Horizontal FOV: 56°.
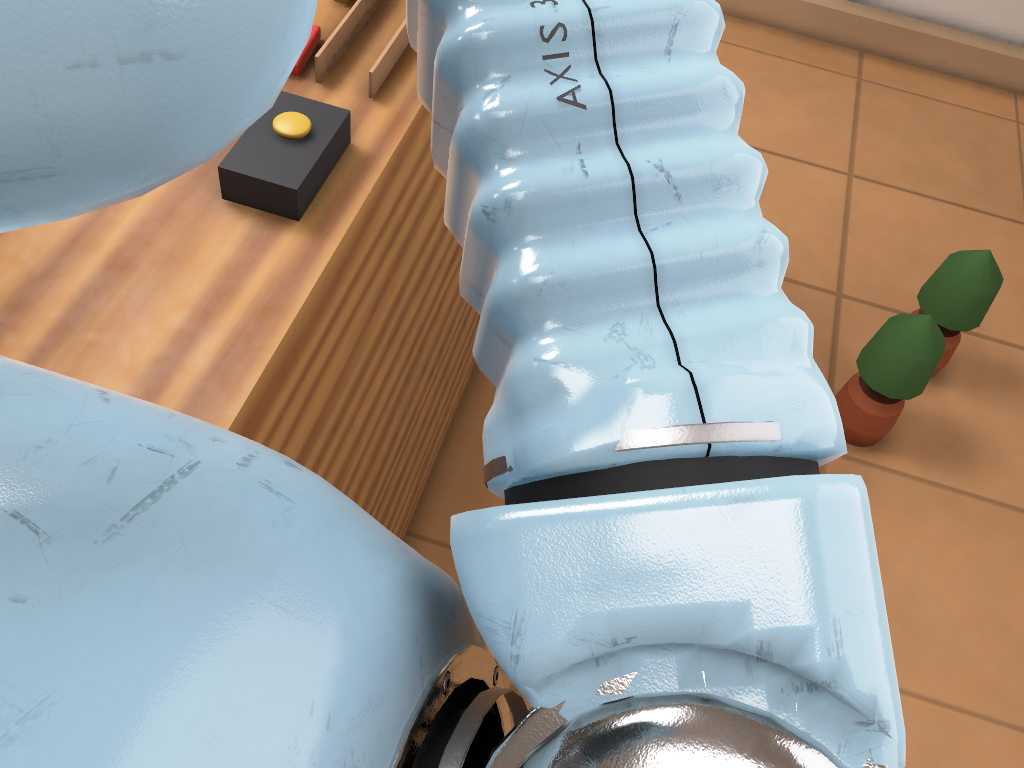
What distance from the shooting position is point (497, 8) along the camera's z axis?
0.227m

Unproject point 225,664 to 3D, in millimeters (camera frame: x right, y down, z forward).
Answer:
(-50, 49, 170)

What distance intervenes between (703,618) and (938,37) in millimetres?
2636

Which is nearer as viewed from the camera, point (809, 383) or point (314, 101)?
point (809, 383)

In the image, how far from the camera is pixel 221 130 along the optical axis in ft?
0.349

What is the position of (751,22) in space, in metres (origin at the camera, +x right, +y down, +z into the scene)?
(0.625, -0.943, 2.537)

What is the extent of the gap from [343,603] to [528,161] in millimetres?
105

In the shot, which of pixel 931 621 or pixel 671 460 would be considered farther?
pixel 931 621

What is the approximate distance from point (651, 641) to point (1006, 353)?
1948 millimetres

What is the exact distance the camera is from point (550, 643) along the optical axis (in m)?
0.194

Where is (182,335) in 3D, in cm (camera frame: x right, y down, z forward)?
(-21.3, -3.1, 62.9)

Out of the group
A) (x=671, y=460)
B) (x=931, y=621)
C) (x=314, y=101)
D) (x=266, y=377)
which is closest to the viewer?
(x=671, y=460)

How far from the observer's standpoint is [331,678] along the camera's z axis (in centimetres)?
18.2

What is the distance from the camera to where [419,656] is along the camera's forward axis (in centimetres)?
21.1

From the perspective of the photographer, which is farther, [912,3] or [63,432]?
[912,3]

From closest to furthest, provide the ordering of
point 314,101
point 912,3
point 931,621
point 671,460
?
1. point 671,460
2. point 314,101
3. point 931,621
4. point 912,3

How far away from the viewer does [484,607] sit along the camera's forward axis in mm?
200

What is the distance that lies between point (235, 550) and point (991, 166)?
2.457m

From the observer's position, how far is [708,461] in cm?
20.3

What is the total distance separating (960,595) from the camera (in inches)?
60.72

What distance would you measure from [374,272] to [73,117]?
0.737 metres

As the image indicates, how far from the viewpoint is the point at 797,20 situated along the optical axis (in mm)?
2502

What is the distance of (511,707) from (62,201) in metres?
0.200
